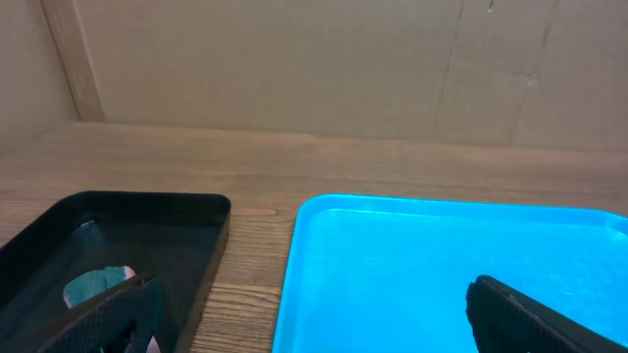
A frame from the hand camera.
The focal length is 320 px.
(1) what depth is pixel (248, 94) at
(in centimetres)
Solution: I'd estimate 60.8 cm.
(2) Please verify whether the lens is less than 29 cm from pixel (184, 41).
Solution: no
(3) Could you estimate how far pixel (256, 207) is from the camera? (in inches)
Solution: Maybe 15.9 in.
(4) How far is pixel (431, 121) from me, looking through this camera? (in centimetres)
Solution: 59.9 cm from the camera.
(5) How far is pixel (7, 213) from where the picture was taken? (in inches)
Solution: It's roughly 14.8 in from the lens.
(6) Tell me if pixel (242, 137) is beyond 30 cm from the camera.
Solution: yes
